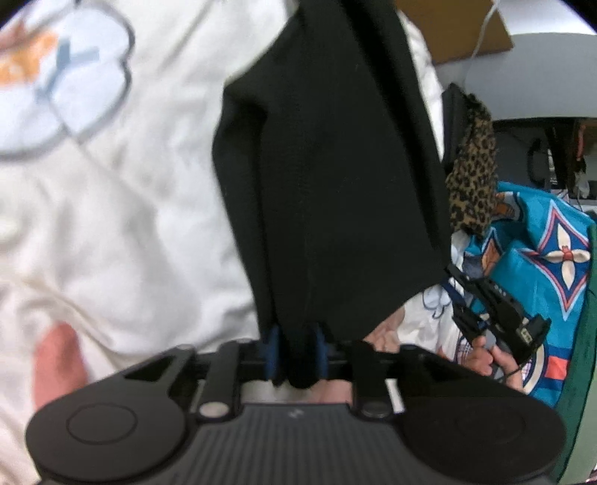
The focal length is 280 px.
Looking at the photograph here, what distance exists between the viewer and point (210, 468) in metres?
0.04

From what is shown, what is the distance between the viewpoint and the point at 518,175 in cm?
68.3

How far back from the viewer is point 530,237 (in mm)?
459

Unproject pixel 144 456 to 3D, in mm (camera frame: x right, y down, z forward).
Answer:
(-31, 39, 38)

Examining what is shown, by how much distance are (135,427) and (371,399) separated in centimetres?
5.7

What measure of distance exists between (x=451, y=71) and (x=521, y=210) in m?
0.36

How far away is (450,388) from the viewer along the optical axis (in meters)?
0.06

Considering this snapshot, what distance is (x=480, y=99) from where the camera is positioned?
0.46 m

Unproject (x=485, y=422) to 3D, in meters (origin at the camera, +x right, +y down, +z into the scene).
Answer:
(0.044, 0.038, 0.045)

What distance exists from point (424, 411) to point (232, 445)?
0.142ft

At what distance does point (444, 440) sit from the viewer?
0.04 metres

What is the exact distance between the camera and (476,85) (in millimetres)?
431

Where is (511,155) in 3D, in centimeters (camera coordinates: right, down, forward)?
(71.0, -35.7, 65.2)

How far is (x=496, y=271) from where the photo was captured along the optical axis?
0.53 m

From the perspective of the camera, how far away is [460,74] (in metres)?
0.42
